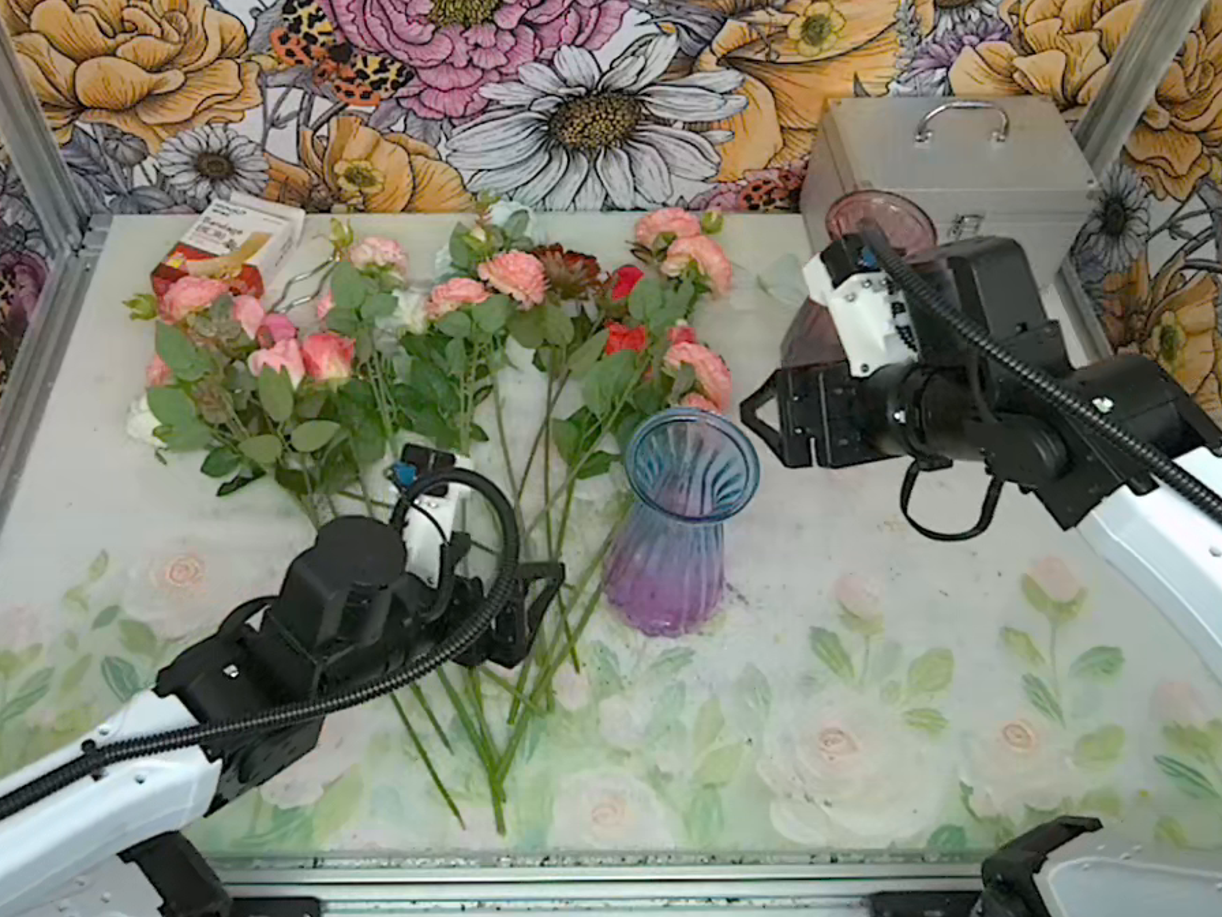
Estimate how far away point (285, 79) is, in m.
1.14
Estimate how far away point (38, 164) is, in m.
1.19
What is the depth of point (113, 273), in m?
1.19
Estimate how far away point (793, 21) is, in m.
1.07
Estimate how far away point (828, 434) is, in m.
0.65
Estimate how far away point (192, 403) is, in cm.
102.3
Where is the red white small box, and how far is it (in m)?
(240, 239), 1.165 m
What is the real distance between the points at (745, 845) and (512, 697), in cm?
21.4
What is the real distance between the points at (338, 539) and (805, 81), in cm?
76.9
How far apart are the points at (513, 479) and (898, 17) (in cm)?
61.8
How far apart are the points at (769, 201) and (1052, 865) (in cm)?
78.9
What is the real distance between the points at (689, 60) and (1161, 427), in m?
0.71
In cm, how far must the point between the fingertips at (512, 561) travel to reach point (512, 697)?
15.2
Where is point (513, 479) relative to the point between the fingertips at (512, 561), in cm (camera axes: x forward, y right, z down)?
19.6, -0.1, -3.2
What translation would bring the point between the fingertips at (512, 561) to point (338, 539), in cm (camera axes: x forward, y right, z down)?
-17.8, -10.2, -5.6
